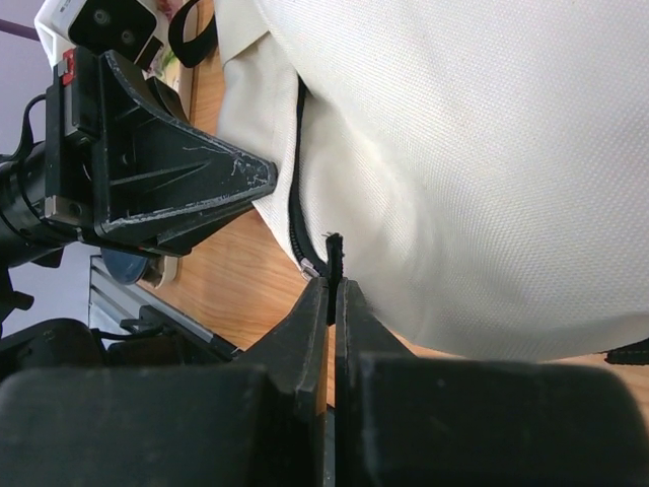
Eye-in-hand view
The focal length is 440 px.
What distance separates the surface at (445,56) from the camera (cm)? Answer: 13 cm.
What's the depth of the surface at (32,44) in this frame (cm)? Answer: 54 cm.
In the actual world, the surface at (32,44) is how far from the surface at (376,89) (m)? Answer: 0.58 m.
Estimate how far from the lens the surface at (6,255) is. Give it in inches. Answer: 10 in.
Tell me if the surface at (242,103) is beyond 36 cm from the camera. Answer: No.
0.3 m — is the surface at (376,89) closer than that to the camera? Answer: Yes.
